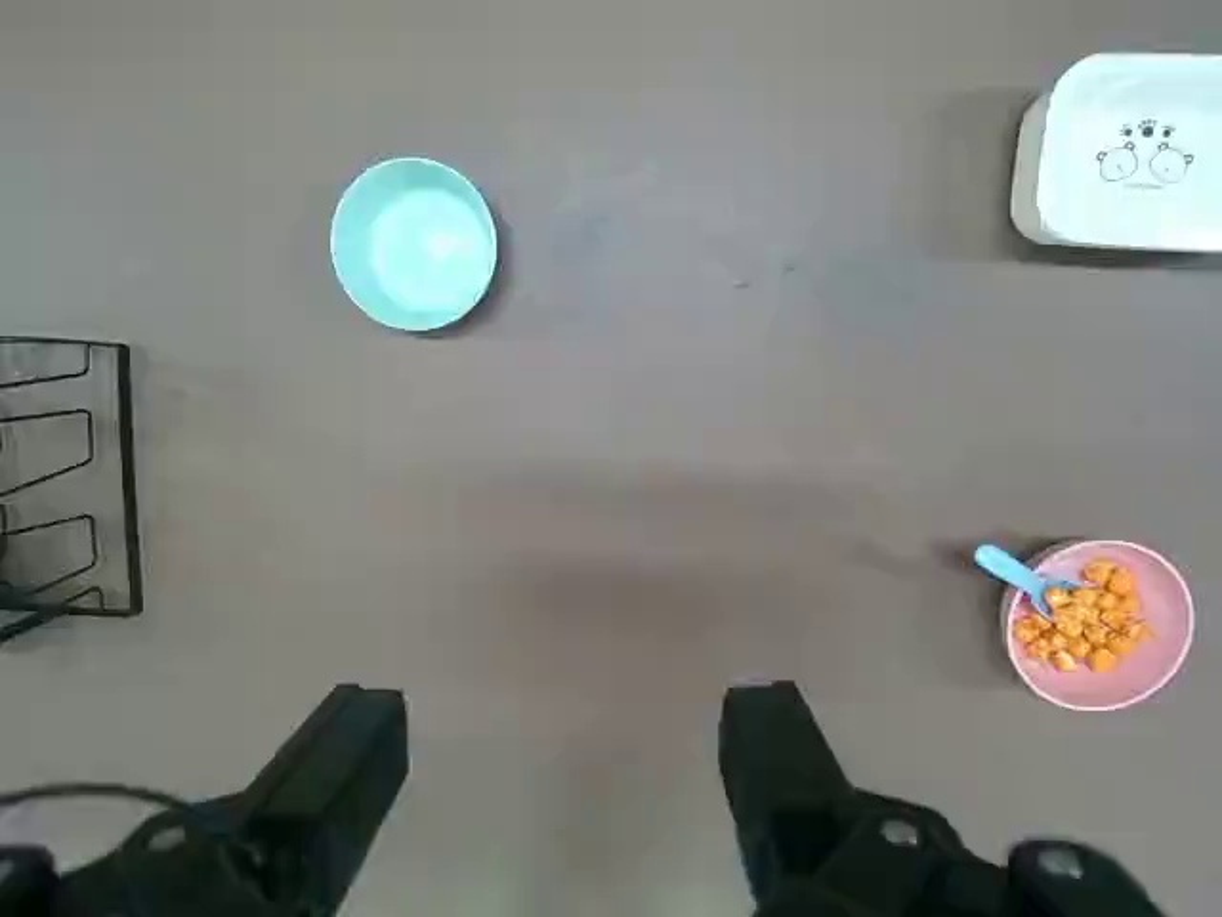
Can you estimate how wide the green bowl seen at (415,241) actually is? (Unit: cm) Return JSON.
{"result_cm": 11.9}
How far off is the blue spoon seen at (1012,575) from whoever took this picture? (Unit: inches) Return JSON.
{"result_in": 20.4}
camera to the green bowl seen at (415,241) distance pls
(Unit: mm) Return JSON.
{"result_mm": 563}
